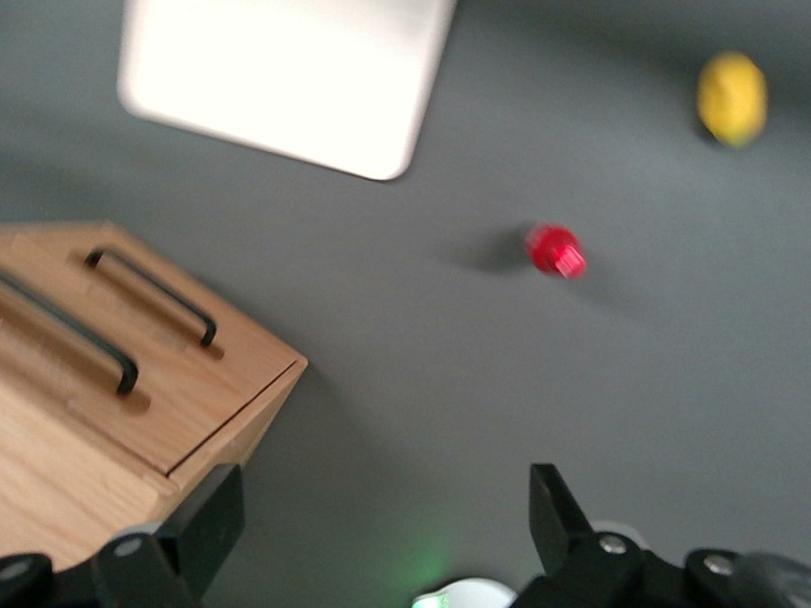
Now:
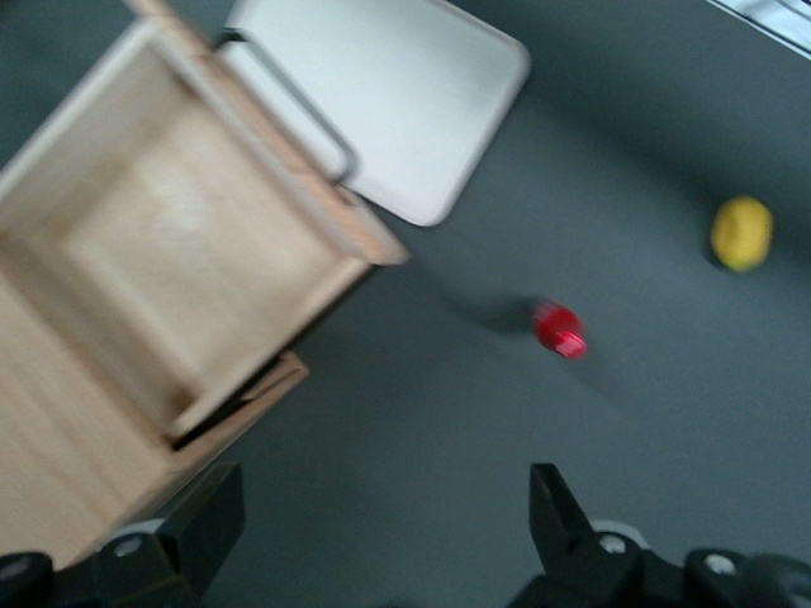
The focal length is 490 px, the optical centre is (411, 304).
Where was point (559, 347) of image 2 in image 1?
[559, 270]
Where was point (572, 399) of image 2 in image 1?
[587, 323]
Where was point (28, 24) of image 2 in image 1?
out of view
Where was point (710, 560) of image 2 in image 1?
on the gripper
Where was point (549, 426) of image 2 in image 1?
[570, 357]
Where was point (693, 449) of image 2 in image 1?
[727, 344]
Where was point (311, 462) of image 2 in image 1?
[335, 452]
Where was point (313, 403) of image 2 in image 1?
[322, 391]
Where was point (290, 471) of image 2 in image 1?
[317, 465]
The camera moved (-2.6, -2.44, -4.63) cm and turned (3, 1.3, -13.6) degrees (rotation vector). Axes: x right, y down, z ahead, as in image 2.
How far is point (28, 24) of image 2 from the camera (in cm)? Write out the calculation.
Match in image 1: out of view, so can't triangulate
Estimated depth ≈ 71.2 cm
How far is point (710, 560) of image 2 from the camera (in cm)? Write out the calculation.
Match in image 1: it moves with the camera, so can't triangulate
Estimated depth ≈ 9.0 cm
